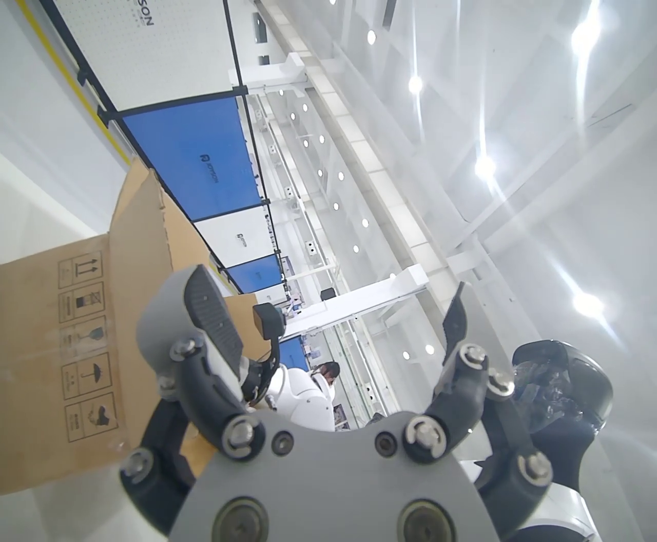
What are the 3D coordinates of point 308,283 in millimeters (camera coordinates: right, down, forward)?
(-755, 372, 7067)

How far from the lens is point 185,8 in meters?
1.470

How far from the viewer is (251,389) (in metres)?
0.356

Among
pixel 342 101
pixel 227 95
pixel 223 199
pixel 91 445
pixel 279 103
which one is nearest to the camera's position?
pixel 91 445

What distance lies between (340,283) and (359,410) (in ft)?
11.372

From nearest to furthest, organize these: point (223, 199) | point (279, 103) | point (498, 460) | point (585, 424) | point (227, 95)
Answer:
1. point (498, 460)
2. point (585, 424)
3. point (227, 95)
4. point (223, 199)
5. point (279, 103)

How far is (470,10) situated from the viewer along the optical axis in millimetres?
3193

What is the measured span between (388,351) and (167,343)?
274.74 inches

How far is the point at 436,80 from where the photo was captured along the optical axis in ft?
13.254

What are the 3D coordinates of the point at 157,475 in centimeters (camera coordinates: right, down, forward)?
(-4.8, 5.4, 6.1)

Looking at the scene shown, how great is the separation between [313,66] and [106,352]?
26.490 ft

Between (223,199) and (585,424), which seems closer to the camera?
(585,424)

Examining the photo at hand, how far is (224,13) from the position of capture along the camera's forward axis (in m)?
1.567

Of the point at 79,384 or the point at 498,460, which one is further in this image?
the point at 79,384

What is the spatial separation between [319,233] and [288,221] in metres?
0.969

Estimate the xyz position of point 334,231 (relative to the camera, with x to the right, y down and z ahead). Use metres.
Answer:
(-0.022, -1.190, 7.429)

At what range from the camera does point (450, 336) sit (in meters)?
0.104

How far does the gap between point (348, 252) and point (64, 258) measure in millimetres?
7024

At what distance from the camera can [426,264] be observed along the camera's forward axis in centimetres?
489.1

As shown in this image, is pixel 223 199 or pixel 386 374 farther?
pixel 386 374

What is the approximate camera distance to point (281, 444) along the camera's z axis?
2.34 inches

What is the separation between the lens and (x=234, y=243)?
3725 mm

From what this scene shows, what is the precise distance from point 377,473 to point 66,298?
0.345 meters
